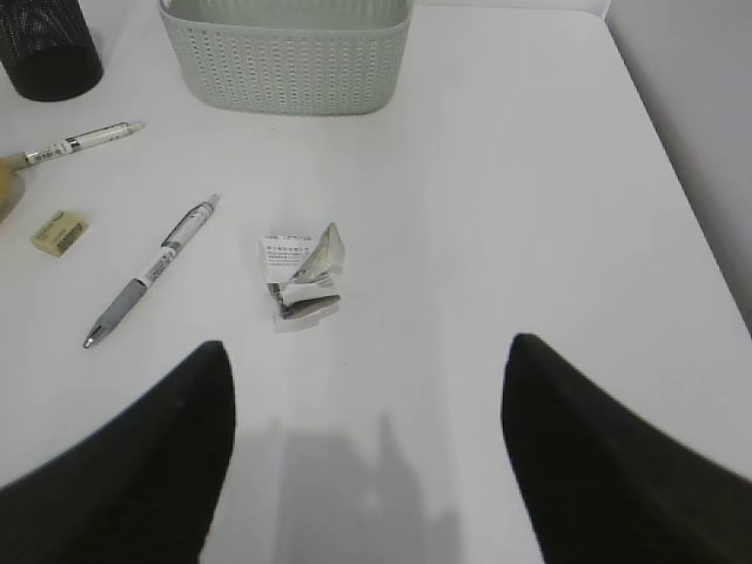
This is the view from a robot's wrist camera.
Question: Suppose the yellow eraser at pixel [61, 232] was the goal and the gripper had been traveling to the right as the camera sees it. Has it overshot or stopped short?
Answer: Overshot

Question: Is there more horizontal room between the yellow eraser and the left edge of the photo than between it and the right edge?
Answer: No

